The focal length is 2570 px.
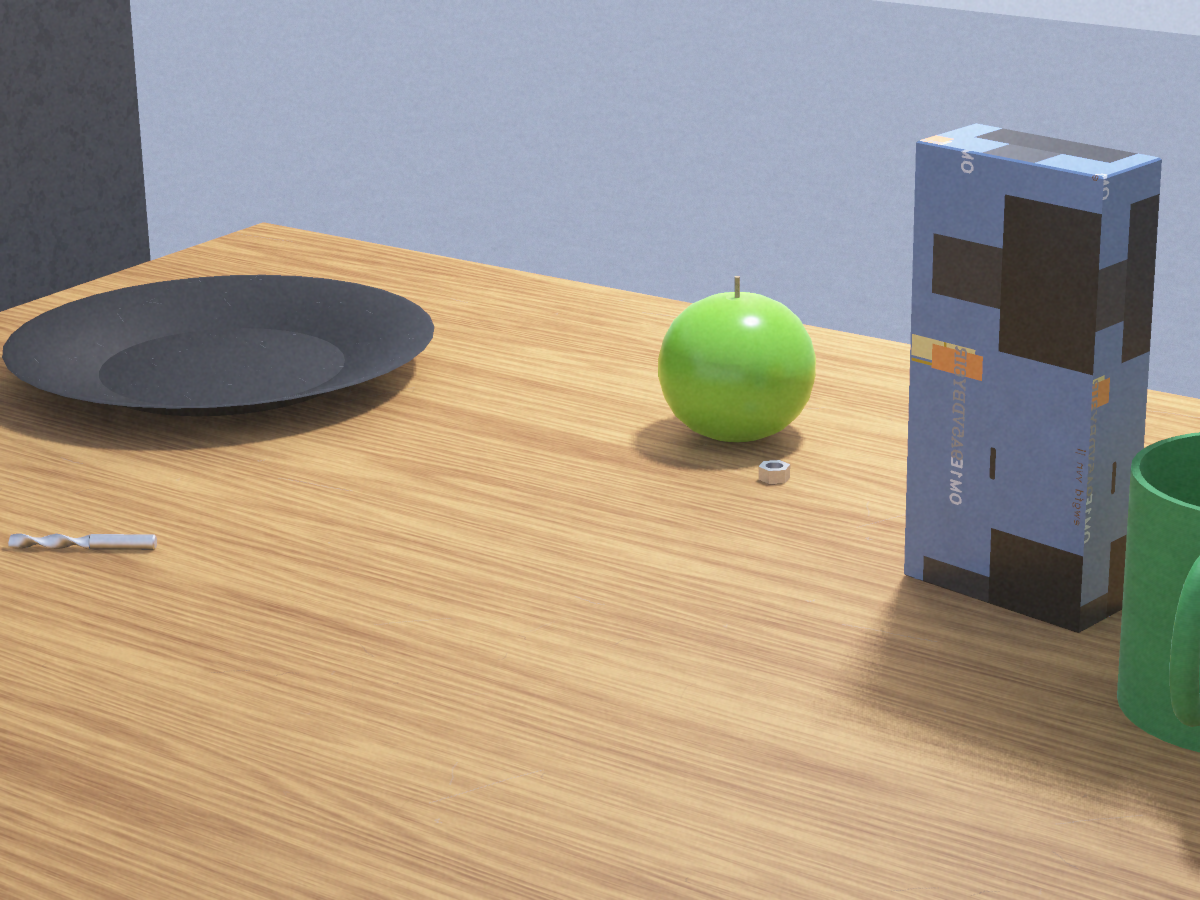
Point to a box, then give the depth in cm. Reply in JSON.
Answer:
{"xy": [1028, 368], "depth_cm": 100.0}

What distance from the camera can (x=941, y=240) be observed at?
3.326ft

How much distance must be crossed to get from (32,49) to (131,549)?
563 mm

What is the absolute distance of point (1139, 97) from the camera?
5073 millimetres

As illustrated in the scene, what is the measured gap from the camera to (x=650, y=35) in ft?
18.755

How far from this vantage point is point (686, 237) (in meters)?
4.185

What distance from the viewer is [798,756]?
0.924 meters

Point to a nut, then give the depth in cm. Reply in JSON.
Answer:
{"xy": [774, 472], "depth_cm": 117.3}

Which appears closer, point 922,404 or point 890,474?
point 922,404

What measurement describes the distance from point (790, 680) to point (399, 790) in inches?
6.54

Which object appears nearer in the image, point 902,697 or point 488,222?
point 902,697

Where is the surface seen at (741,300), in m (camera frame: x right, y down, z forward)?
(0.066, -0.070, 1.208)

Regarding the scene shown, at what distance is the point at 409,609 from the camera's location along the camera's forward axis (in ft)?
3.448

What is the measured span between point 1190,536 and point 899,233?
10.899 ft

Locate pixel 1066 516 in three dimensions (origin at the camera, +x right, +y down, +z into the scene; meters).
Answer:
(0.182, 0.026, 1.007)

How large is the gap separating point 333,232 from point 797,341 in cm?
310.6

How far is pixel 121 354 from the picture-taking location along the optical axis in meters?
1.354

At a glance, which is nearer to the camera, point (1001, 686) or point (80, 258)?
point (1001, 686)

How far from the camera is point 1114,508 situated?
1015 mm
